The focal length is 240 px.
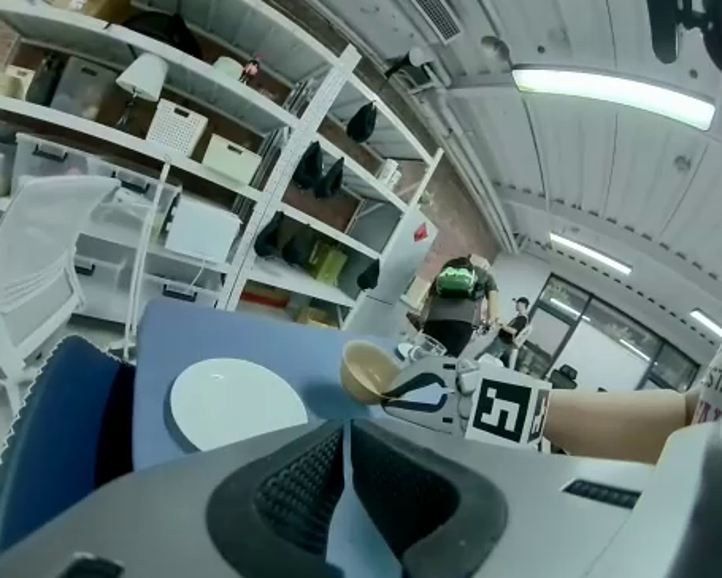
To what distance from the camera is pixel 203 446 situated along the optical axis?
0.519 feet

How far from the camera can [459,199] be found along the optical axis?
3.222 metres

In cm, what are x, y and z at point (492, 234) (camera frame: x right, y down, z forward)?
(250.9, -105.4, 426.8)

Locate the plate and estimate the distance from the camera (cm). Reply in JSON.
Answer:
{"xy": [237, 404], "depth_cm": 23.0}

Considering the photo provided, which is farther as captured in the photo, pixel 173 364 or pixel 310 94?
pixel 310 94

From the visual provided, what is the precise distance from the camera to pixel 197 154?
1.290 metres

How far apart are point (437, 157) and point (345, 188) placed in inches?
32.06

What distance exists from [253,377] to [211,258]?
0.989m

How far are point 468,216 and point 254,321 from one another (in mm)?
3841

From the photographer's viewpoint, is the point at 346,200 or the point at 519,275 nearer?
the point at 346,200

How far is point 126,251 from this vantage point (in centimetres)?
84.2

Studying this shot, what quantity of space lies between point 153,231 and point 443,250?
3429 millimetres

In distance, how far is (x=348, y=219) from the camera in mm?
2237

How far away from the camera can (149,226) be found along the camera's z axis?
0.718 m

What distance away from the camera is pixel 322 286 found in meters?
1.794

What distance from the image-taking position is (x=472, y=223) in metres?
3.682

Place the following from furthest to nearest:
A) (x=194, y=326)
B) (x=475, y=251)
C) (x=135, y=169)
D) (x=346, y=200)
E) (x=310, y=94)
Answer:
(x=475, y=251), (x=346, y=200), (x=310, y=94), (x=135, y=169), (x=194, y=326)

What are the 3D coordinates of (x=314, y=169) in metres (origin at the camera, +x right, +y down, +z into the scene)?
(-0.236, -0.637, 1.186)
